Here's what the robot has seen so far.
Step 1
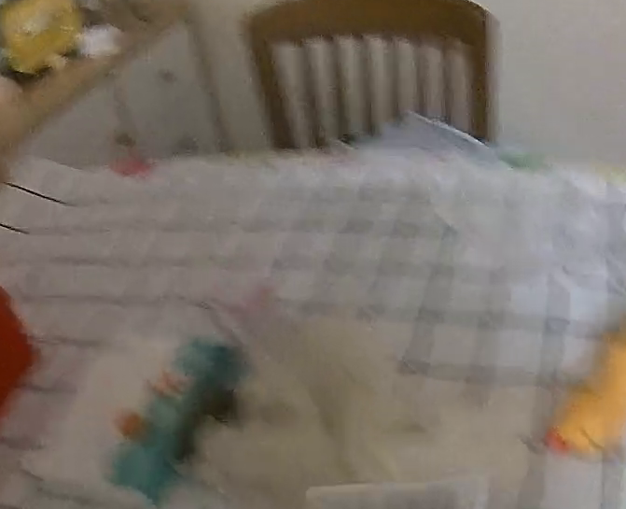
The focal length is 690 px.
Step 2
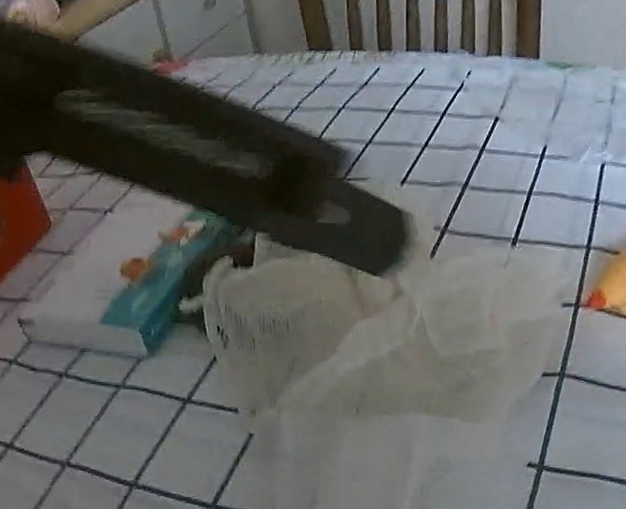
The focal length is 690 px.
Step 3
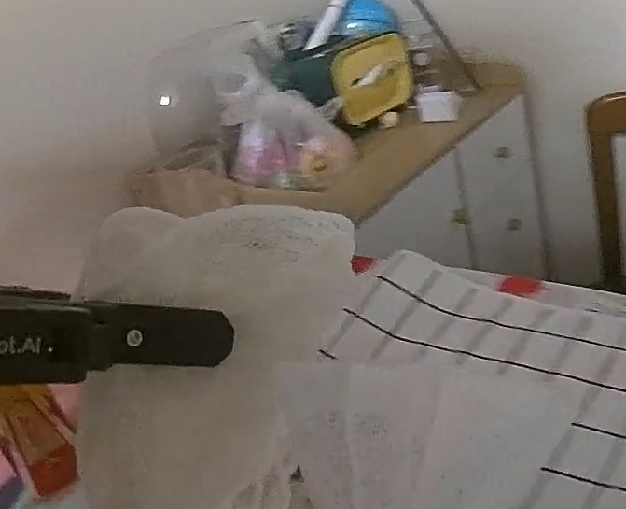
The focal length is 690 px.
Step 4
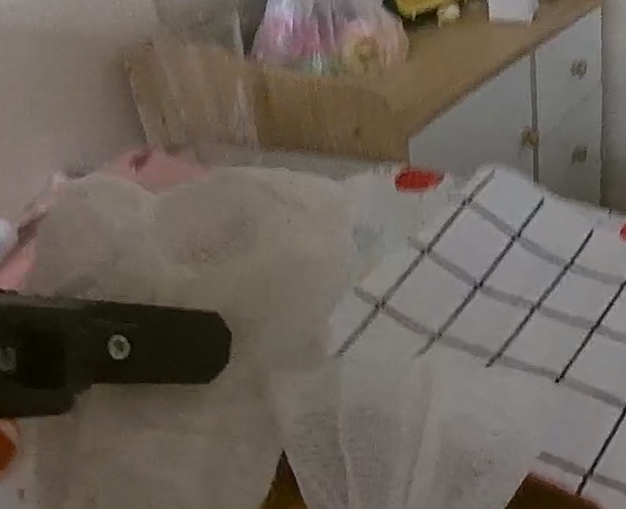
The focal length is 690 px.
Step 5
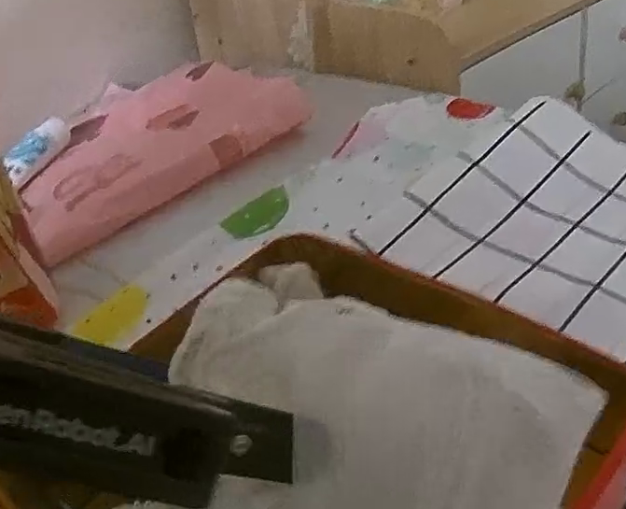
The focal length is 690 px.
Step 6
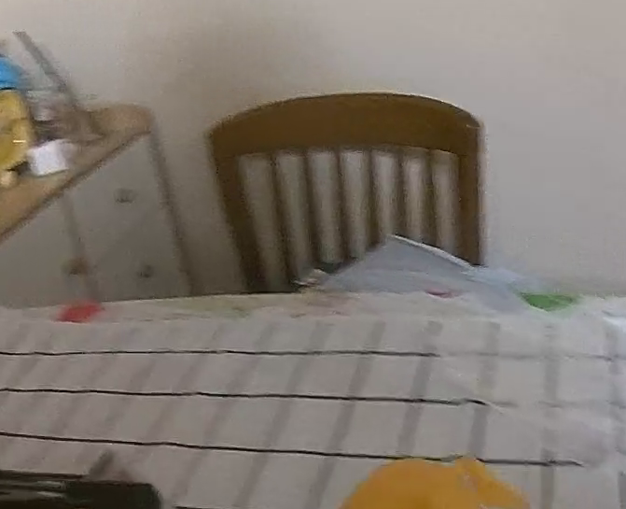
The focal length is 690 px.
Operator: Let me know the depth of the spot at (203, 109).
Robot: 1191mm
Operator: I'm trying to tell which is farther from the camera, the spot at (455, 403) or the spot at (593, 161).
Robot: the spot at (593, 161)
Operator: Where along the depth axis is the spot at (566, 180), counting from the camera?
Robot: 1096mm
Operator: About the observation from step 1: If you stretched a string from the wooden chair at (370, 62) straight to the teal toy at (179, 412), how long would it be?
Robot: 953mm
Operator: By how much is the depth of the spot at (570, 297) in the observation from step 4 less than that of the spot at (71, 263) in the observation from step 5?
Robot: 72mm
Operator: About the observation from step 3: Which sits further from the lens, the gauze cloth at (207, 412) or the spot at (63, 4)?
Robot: the spot at (63, 4)
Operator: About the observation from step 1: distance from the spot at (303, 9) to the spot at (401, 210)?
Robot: 738mm
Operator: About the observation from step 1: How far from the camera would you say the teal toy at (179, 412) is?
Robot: 367mm
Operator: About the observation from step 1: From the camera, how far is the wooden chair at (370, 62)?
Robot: 1203mm
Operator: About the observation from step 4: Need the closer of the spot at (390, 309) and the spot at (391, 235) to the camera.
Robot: the spot at (390, 309)
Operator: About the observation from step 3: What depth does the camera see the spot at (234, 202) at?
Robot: 844mm
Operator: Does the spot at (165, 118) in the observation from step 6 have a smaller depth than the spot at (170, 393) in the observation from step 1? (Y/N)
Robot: N
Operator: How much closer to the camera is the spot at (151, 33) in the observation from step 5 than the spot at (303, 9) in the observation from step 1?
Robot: 397mm
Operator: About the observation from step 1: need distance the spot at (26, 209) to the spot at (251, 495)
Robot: 477mm
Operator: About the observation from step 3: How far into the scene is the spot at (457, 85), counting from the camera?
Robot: 1184mm
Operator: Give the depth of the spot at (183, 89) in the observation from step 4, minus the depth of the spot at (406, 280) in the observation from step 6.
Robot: -263mm
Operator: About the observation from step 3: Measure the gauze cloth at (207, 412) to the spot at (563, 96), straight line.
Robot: 1131mm
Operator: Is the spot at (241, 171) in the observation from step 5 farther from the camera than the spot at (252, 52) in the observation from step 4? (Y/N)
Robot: N
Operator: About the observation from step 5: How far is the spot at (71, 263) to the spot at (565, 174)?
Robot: 336mm
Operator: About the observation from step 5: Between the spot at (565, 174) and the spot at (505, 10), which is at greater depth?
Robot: the spot at (505, 10)
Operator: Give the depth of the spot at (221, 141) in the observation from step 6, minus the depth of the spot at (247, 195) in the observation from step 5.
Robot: 627mm
